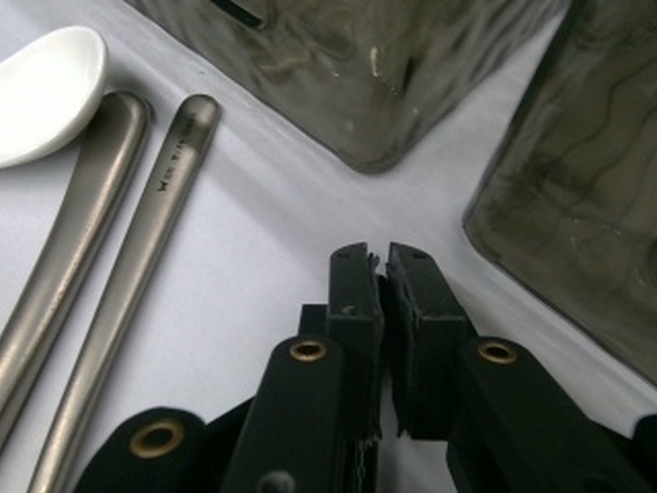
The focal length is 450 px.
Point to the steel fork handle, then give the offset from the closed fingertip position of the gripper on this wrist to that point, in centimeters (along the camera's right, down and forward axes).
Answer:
[134,255], offset (-5.9, -0.4, 0.2)

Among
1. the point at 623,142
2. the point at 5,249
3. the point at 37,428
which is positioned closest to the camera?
the point at 623,142

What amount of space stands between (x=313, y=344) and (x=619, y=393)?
0.255ft

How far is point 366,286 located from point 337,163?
0.196 feet

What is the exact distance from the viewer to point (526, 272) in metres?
0.106

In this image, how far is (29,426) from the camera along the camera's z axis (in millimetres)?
102

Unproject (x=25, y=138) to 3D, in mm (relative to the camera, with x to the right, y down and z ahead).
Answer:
(-82, -29, 121)

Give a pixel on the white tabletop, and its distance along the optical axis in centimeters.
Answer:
[247, 237], 12.1 centimeters

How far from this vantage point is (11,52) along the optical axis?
0.516ft

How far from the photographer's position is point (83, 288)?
0.381 feet

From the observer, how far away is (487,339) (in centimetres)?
7.0

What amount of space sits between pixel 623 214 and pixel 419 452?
0.179ft

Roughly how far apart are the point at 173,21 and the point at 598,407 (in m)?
0.165

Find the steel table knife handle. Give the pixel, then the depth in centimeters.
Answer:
(52, 278), 11.3 centimeters

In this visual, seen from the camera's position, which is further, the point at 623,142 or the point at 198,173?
the point at 198,173

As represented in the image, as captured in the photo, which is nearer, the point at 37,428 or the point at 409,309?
the point at 409,309

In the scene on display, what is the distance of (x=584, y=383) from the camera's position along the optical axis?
0.102 m

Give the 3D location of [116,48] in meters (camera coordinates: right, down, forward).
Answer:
(-0.074, -0.069, 0.155)

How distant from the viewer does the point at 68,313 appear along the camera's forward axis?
114 mm

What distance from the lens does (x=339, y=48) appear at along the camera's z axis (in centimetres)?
9.7
